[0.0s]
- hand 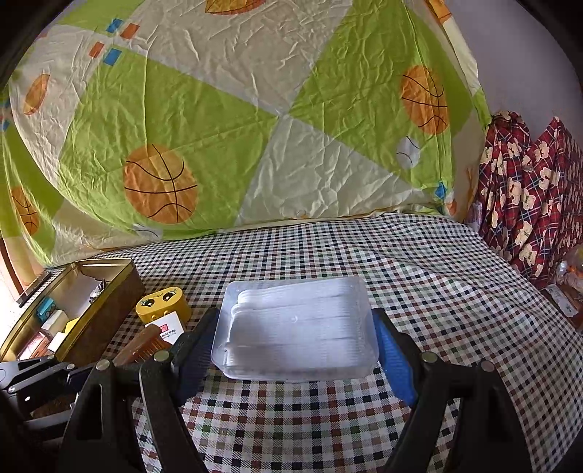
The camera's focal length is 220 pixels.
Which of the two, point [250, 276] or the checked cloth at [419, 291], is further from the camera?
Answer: point [250, 276]
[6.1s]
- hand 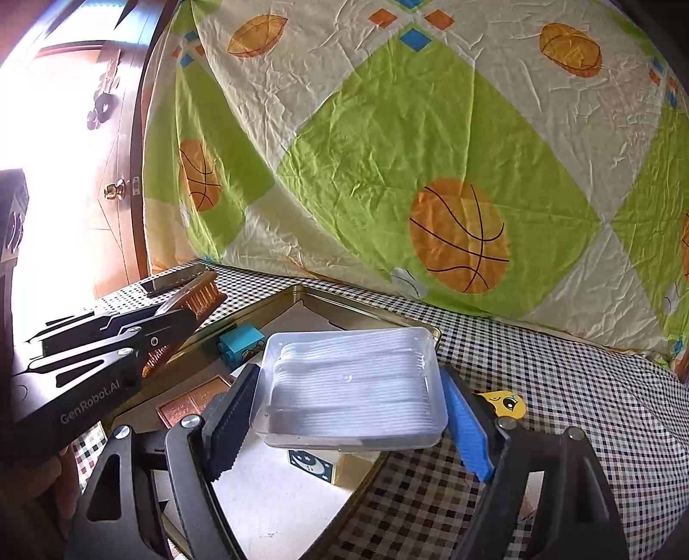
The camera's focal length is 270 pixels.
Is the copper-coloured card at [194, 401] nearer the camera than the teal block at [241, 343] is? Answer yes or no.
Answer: yes
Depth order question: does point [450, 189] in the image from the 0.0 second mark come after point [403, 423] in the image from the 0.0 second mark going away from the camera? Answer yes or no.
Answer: yes
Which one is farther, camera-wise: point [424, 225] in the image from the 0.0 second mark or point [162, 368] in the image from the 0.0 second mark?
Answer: point [424, 225] in the image from the 0.0 second mark
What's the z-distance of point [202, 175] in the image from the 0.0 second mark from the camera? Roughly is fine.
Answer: about 35 cm
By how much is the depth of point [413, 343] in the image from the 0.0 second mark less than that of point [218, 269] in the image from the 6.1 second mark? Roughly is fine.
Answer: 44 cm
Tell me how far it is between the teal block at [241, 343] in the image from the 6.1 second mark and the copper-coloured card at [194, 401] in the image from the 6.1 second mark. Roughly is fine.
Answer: about 8 cm
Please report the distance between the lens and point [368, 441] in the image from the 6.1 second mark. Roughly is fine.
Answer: about 9 cm
